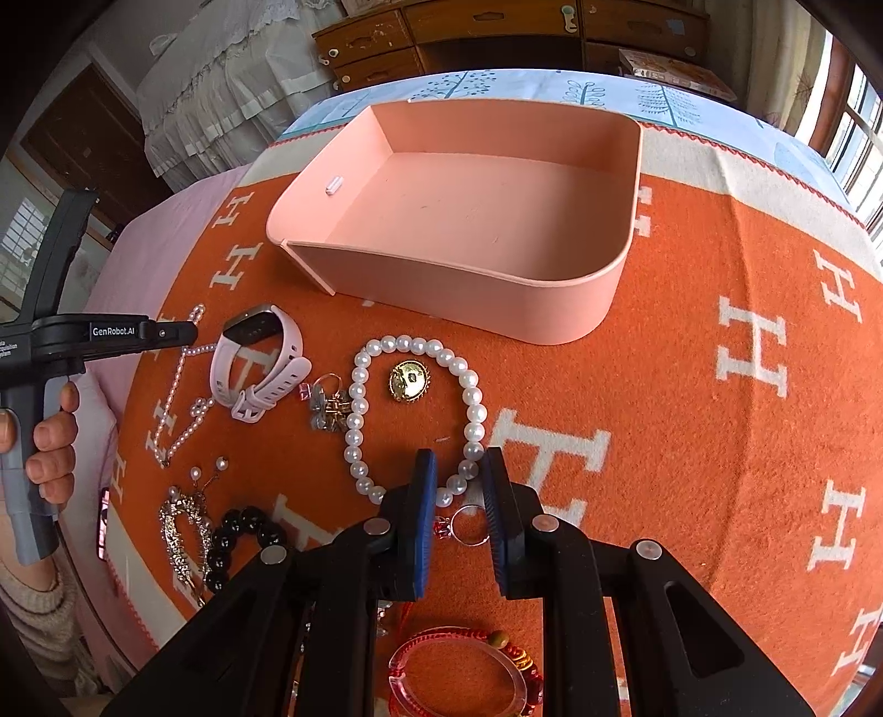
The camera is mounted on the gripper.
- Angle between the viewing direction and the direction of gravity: 28°
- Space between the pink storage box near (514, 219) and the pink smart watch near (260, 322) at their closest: 23 mm
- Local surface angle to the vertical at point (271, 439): 90°
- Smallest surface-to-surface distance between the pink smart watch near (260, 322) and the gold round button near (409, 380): 43 mm
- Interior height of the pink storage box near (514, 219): 44 mm
